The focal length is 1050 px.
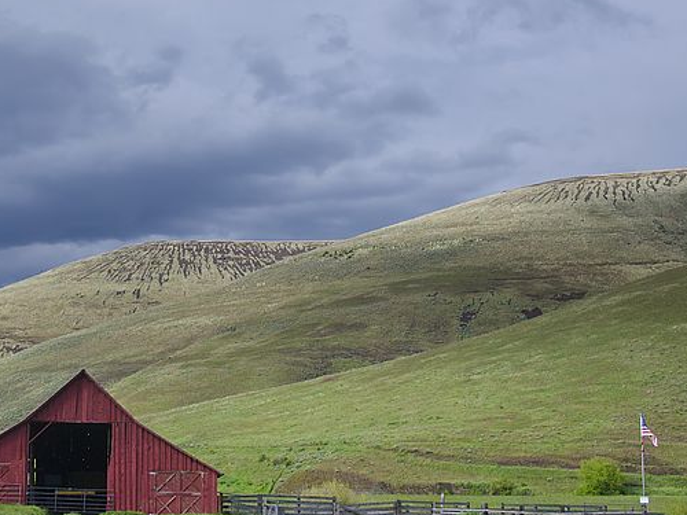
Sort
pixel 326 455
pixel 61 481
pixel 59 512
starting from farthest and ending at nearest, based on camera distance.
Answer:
1. pixel 326 455
2. pixel 61 481
3. pixel 59 512

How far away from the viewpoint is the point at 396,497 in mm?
60037

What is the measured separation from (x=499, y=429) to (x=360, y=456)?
12977mm

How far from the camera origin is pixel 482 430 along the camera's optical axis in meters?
79.4

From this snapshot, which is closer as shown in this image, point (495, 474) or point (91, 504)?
point (91, 504)

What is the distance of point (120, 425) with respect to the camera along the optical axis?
50.2 m

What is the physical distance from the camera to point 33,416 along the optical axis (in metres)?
50.0

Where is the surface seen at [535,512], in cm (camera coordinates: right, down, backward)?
(881, 1182, -4921)

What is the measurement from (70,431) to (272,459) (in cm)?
2236

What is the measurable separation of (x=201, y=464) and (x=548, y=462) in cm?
2794

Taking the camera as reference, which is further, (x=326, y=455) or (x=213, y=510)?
(x=326, y=455)

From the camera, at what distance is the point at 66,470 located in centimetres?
5831

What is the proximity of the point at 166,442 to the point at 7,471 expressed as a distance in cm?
770

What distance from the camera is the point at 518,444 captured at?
74.7 meters

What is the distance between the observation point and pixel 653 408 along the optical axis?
268 ft

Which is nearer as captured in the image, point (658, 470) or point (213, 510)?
point (213, 510)

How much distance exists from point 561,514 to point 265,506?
547 inches

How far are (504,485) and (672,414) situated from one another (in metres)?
22.0

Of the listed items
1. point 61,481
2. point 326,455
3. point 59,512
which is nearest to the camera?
point 59,512

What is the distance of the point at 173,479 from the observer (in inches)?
1956

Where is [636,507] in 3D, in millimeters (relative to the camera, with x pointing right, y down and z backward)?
(14430, 12375, -53005)

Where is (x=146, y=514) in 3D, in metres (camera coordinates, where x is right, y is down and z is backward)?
(-9.11, 11.89, -47.92)

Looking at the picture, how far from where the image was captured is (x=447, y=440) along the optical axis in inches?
3023
